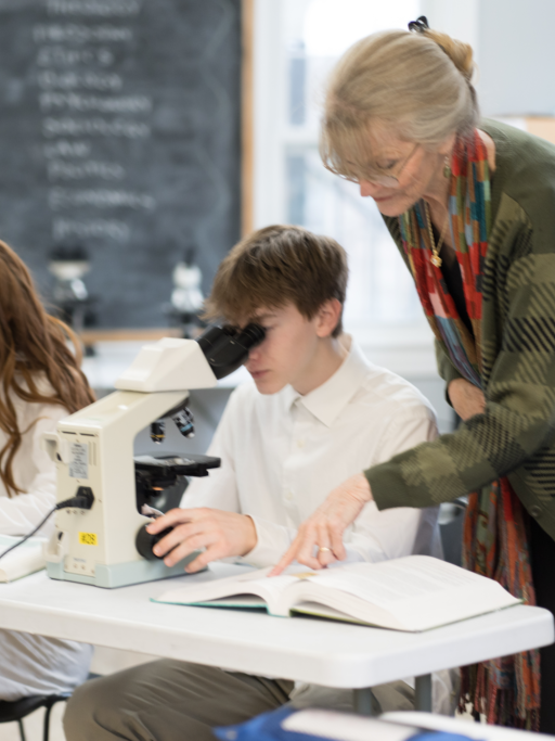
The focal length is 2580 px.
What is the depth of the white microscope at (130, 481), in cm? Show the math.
Opposite edges: (211, 327), (120, 585)
Physical size ≈ 36.9 cm
Apparent size = √((211 - 120)² + (585 - 327)²) = 274 px
Distance from the camera = focal length × physical size / apparent size = 2580 × 36.9 / 274 = 347.5 cm
